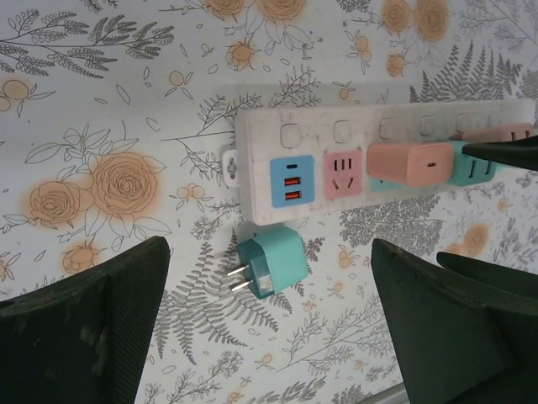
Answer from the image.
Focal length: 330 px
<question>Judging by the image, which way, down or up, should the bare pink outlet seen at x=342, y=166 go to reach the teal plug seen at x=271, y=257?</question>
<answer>down</answer>
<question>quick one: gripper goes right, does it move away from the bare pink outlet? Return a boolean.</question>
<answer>false</answer>
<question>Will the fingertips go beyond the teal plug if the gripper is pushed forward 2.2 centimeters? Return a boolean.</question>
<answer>false</answer>
